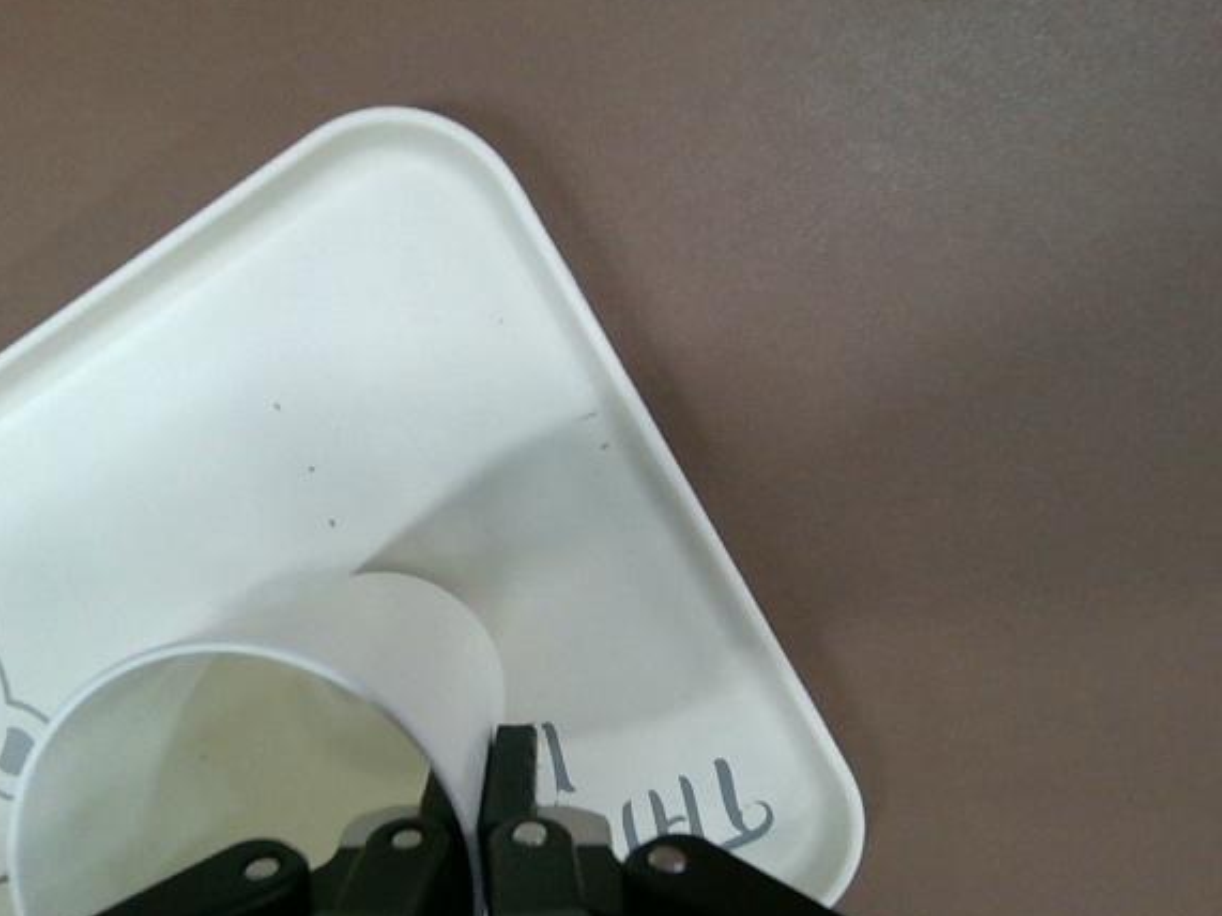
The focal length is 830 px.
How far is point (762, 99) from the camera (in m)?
0.181
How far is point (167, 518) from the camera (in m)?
0.216
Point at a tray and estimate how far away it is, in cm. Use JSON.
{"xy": [358, 373], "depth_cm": 20.0}
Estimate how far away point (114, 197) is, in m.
0.204
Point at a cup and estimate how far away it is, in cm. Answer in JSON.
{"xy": [307, 715], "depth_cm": 20.7}
